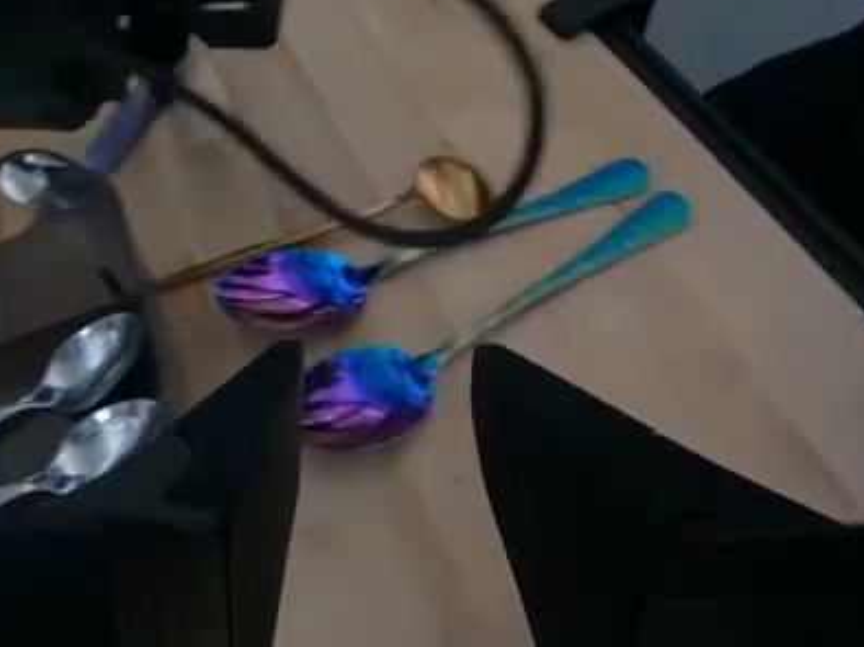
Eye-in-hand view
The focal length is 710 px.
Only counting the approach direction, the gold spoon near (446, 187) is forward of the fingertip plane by 0.221 metres.
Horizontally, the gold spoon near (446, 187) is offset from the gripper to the right.
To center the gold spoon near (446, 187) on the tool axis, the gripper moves 0.040 metres right and 0.025 metres down.
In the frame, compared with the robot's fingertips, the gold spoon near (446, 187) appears higher.
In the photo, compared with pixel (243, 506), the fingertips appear higher.
